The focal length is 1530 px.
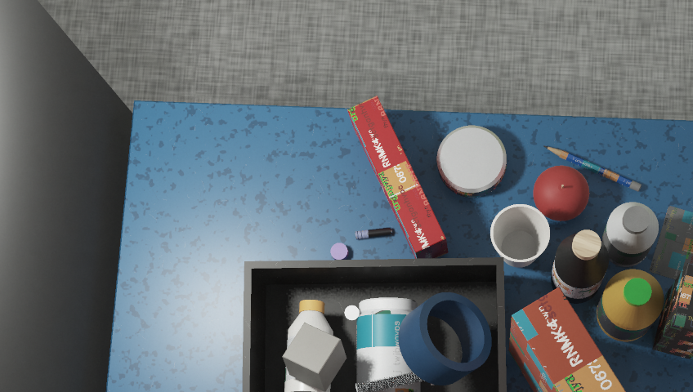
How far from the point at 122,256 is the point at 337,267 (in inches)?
12.11

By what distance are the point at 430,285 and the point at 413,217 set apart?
0.368 ft

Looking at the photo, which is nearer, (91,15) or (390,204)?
(390,204)

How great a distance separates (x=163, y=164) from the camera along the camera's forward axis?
1944 mm

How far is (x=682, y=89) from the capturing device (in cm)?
284.4

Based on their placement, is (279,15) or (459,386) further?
(279,15)

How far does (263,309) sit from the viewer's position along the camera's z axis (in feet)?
6.135

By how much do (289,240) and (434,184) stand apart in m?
0.193

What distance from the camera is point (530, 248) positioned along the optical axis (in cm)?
187.2

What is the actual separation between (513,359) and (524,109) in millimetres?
1084

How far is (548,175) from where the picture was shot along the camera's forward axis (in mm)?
1838

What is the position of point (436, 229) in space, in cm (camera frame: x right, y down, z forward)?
(10.6, 3.9, 179.9)

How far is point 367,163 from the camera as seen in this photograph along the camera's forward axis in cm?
191.9

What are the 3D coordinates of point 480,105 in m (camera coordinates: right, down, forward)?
(0.252, -0.169, 2.873)

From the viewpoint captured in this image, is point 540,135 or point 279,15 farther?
point 279,15

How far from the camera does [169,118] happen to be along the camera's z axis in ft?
6.418

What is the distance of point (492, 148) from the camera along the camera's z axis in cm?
187.2
